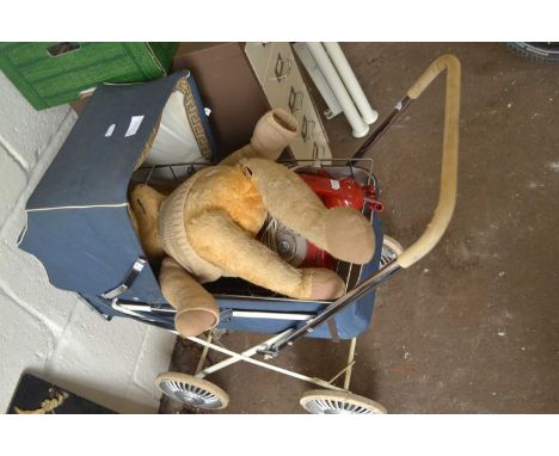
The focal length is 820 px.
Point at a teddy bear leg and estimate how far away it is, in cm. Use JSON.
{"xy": [257, 259], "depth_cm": 143.4}
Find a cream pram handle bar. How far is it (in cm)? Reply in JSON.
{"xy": [443, 193], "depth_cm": 120.4}
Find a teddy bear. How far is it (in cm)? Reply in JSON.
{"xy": [233, 228], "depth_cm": 144.6}
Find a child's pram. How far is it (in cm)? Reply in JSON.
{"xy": [131, 284], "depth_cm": 146.7}
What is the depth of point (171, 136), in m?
1.679
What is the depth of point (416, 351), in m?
1.850
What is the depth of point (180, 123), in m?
1.669
